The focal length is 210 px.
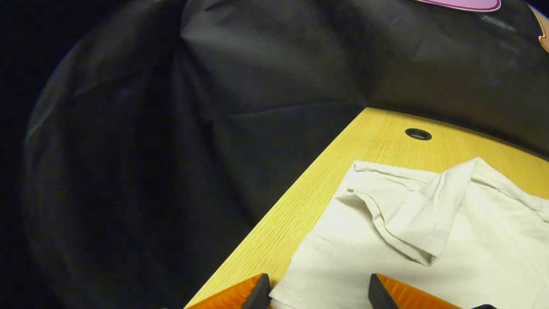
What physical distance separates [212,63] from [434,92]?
56.1 cm

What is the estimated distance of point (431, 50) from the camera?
0.971 ft

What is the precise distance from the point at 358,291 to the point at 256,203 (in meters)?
0.551

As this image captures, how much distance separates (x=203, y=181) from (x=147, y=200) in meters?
0.163

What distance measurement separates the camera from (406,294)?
72 mm

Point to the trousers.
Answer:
[478,256]

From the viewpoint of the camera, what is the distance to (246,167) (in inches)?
24.66

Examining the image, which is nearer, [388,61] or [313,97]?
[388,61]

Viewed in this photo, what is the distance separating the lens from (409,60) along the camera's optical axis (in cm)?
34.3

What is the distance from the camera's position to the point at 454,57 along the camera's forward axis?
27.3cm

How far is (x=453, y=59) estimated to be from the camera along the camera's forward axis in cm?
27.7

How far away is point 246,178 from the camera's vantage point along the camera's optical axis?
24.80 inches

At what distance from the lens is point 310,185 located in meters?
0.270

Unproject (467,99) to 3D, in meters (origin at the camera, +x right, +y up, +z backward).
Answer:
(0.424, 0.179, -0.311)

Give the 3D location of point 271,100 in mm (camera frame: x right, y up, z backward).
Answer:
(-13, 170, -559)

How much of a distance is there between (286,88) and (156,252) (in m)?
0.568

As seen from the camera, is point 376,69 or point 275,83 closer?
point 376,69
